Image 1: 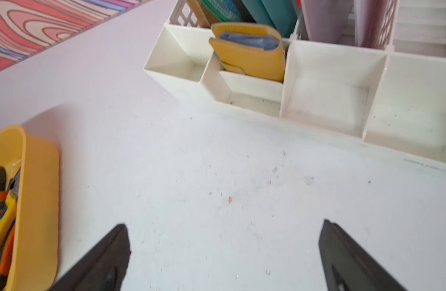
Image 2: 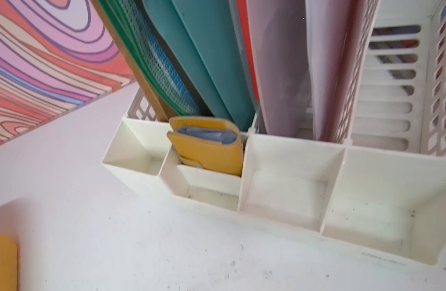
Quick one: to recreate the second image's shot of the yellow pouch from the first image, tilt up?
yes
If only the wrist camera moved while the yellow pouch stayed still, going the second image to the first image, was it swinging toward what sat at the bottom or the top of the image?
the bottom
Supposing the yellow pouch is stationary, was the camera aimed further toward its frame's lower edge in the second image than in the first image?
no
